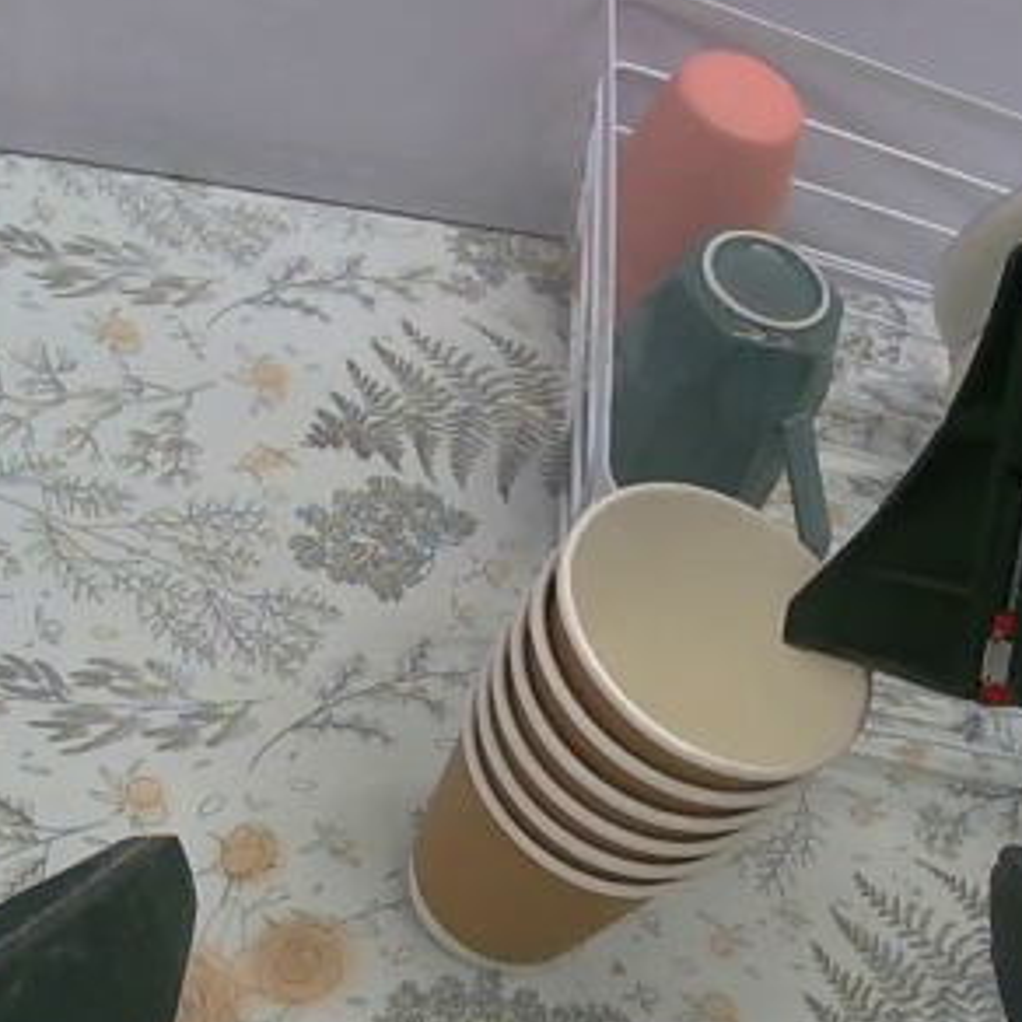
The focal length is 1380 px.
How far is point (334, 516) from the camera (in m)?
0.522
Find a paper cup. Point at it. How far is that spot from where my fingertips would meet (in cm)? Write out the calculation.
Where the fingertips would meet: pixel (586, 879), depth ≈ 14.9 cm
Paper cup: pixel (677, 586), depth ≈ 35.1 cm
Ahead = object depth - fingertip depth = 35.1 - 14.9 = 20.2 cm
Right of the fingertips ≈ 2.1 cm
Down from the fingertips ≈ -5.0 cm
Distance = √(ahead² + right² + down²) = √(20.2² + 2.1² + (-5.0)²) = 20.9 cm
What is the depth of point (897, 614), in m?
0.335
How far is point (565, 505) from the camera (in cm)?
54.5
